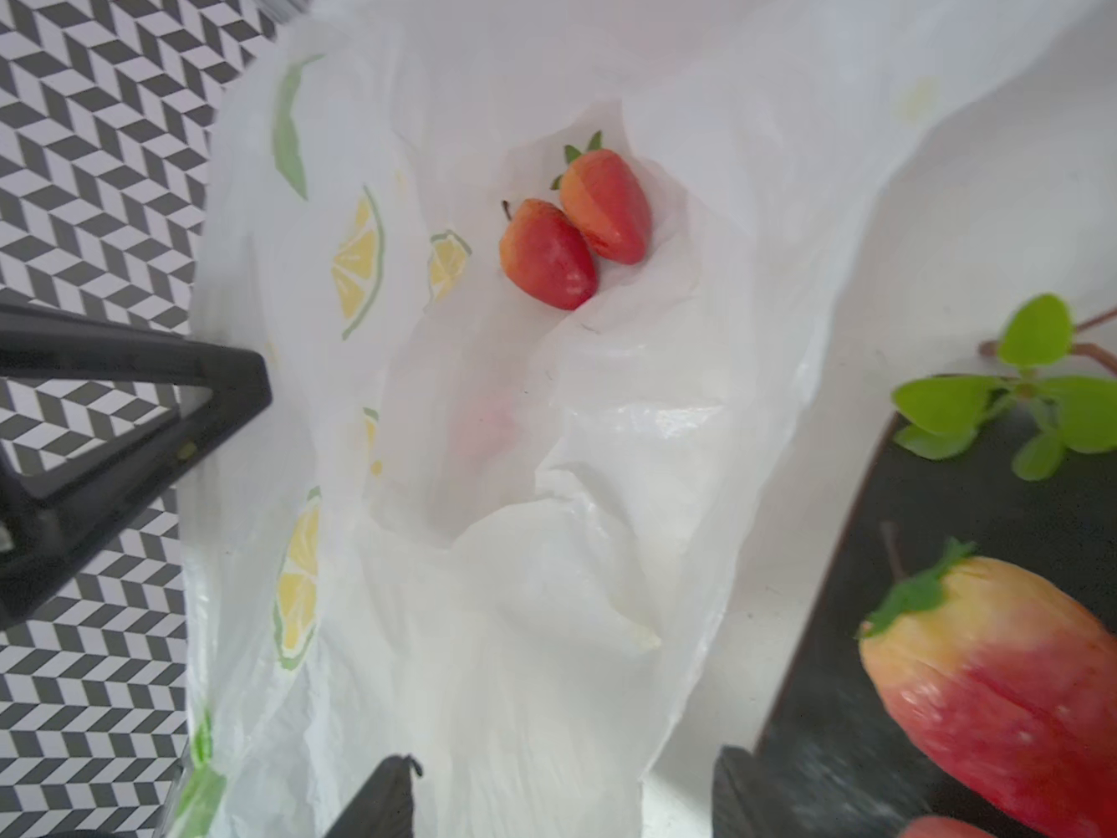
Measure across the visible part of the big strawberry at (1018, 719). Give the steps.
Actual size ≈ 5.0 cm
Opposite edges: (968, 786), (1094, 618)
Size in the image = √((1094 − 968)² + (786 − 618)²) = 210 px
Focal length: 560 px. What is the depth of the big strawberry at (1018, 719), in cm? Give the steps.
Distance from the camera = focal length × actual size ÷ size in the image = 560 × 5.0 ÷ 210 = 13.3 cm
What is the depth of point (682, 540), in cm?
25.9
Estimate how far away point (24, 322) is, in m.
0.128
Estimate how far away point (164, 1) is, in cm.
56.5
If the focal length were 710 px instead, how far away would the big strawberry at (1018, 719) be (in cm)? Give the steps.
Distance from the camera = focal length × actual size ÷ size in the image = 710 × 5.0 ÷ 210 = 16.9 cm
